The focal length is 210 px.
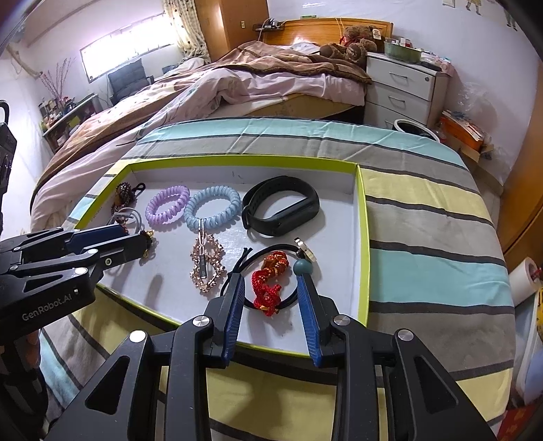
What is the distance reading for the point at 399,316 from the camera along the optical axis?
0.114 metres

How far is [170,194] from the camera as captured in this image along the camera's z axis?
212 millimetres

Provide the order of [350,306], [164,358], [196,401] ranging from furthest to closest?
[350,306], [164,358], [196,401]

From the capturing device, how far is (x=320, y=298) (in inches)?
3.77

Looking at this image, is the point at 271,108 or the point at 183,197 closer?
the point at 183,197

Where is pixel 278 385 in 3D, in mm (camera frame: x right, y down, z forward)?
(4, 97, 98)

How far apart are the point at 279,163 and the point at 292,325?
0.137 meters

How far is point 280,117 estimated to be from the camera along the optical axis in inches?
12.30

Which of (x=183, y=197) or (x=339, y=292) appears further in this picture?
(x=183, y=197)

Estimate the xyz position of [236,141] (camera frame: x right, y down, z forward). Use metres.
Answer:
(-0.049, -0.110, 0.282)

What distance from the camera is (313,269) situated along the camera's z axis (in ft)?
0.478

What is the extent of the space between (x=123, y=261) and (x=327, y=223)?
0.161 meters

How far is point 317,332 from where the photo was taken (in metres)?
0.073

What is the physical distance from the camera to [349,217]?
173mm

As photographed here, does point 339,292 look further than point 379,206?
No

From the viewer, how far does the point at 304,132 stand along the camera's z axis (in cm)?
27.8

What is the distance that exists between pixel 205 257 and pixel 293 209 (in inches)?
2.97

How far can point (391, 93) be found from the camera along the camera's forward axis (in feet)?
2.789

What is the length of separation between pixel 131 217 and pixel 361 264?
223 mm

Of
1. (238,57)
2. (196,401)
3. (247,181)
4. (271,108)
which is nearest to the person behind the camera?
(196,401)

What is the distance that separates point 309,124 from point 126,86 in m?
2.666

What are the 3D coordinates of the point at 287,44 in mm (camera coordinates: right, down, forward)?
(157, -1722, 1567)

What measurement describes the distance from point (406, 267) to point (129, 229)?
10.39 inches
